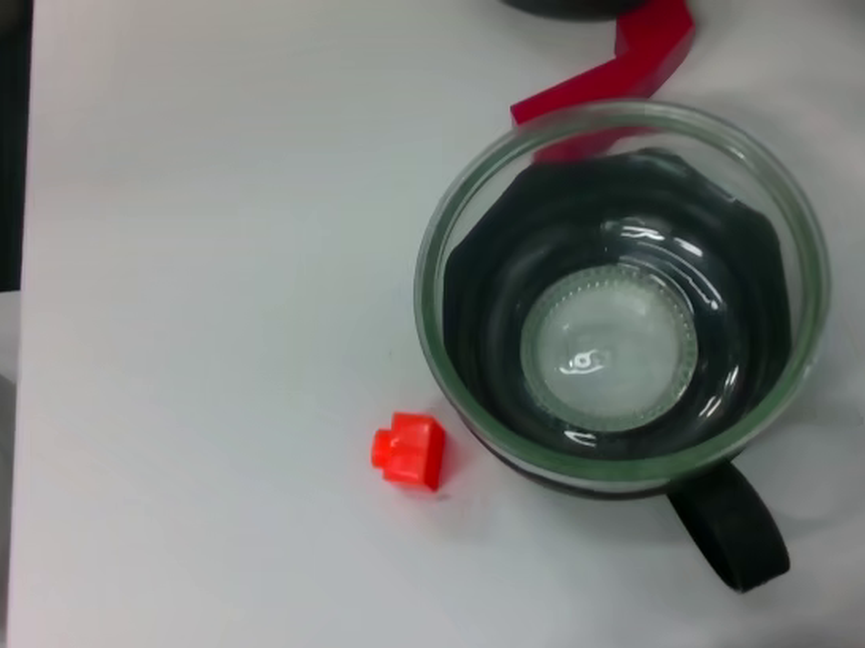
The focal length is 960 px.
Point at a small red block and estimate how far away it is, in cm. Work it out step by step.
Position in the image: (407, 450)
Endpoints: (402, 484), (413, 413)
Size in pixels = sqrt((413 - 402)**2 + (484 - 413)**2) = 72 px
Actual size ~ 1.6 cm
Distance from the camera = focal length * actual size / size in pixels = 960 * 1.6 / 72 = 21.3 cm
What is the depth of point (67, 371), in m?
0.25
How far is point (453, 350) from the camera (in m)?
0.20
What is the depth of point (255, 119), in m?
0.26
